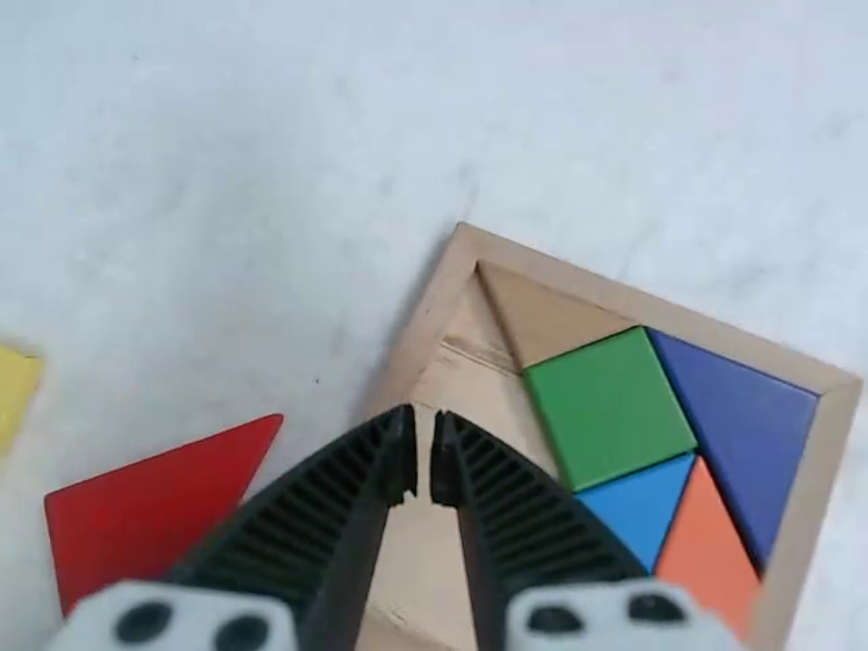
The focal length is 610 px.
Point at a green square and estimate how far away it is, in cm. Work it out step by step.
Pixel: (606, 403)
Edge pixels: (583, 347), (635, 471)
Span in pixels = sqrt((635 - 583)**2 + (471 - 347)**2) = 134 px
True span ~ 3.4 cm
Distance from the camera = focal length * true span / span in pixels = 610 * 3.4 / 134 = 15.5 cm
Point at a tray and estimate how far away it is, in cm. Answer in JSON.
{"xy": [452, 364], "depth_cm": 17.1}
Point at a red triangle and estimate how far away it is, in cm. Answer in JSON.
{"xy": [151, 524], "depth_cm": 16.2}
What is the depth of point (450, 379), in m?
0.170
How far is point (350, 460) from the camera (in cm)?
10.9
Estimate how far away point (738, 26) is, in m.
0.193
